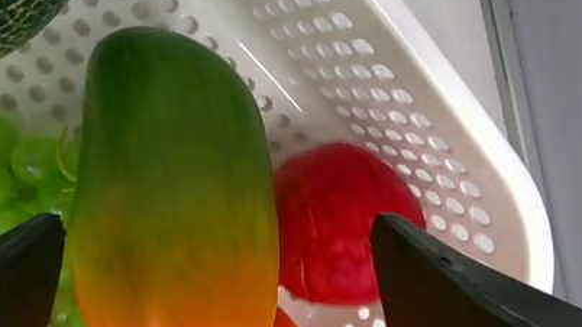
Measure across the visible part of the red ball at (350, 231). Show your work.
Real span ≈ 6.3 cm
Edge pixels: (350, 145), (350, 304)
Span in pixels = 304 - 145 = 159 px
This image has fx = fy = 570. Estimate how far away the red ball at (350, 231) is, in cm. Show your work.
Depth = focal length · real span / span in pixels = 570 · 6.3 / 159 = 22.6 cm
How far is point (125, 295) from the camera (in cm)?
14.4
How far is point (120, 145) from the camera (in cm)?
15.3
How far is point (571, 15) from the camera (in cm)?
26.8
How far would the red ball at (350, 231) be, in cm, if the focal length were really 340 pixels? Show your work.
Depth = focal length · real span / span in pixels = 340 · 6.3 / 159 = 13.5 cm
